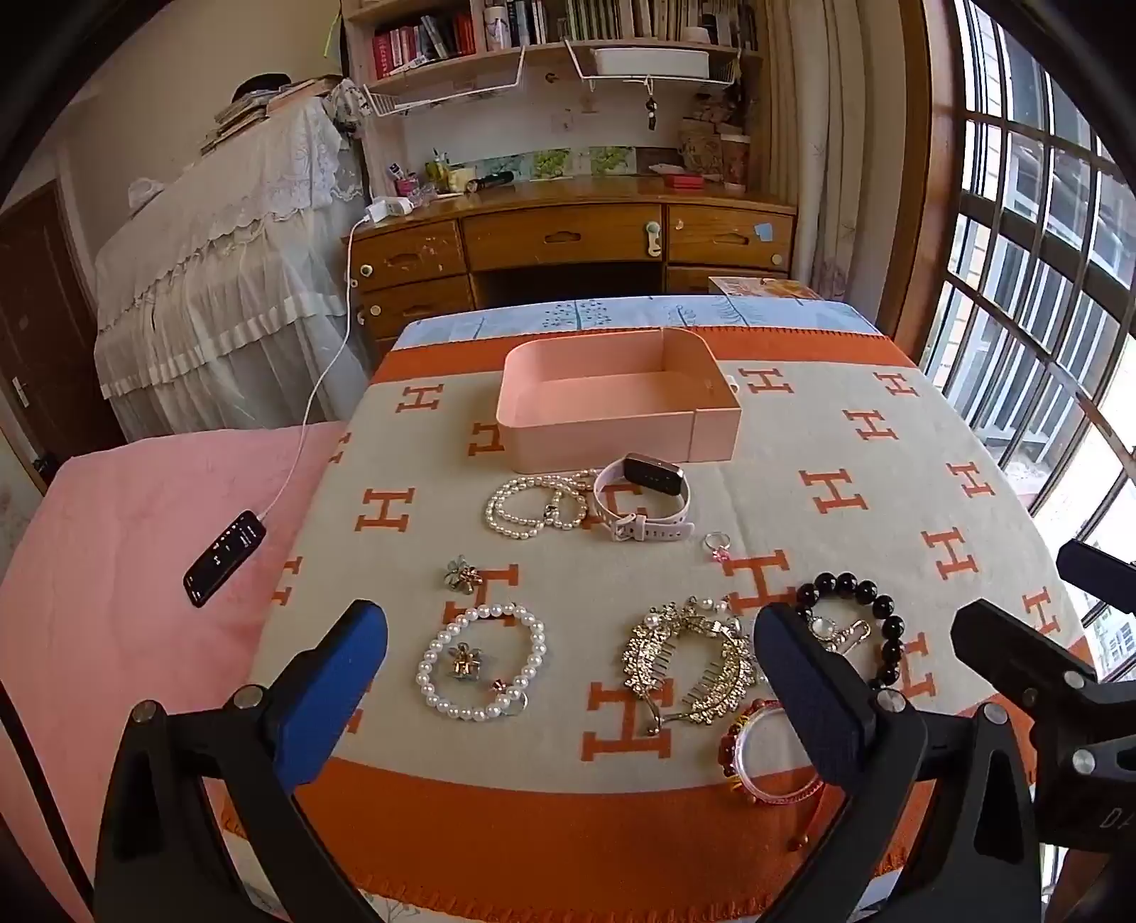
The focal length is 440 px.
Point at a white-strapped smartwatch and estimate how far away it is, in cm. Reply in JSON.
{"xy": [648, 472], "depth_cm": 29.9}
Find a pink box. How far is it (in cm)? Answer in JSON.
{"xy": [586, 398], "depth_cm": 39.0}
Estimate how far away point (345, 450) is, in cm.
37.7
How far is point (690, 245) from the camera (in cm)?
92.1
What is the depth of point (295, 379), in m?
1.139
